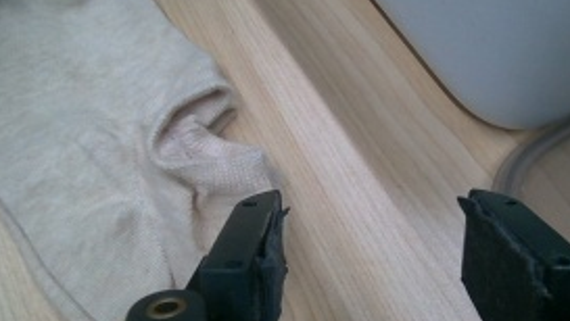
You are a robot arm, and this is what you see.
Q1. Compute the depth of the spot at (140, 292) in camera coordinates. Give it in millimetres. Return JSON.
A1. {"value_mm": 142}

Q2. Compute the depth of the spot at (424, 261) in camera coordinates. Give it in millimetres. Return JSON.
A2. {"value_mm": 151}

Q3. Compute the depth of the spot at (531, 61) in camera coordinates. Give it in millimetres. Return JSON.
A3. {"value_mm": 133}

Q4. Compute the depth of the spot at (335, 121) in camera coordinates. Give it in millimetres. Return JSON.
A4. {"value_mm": 177}

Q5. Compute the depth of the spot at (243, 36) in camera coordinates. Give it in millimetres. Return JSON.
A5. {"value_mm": 195}

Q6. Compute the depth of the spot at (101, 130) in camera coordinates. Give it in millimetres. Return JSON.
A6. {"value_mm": 174}

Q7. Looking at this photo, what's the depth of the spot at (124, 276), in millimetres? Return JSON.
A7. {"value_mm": 145}

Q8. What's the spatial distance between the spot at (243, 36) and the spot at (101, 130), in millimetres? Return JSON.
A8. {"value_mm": 67}

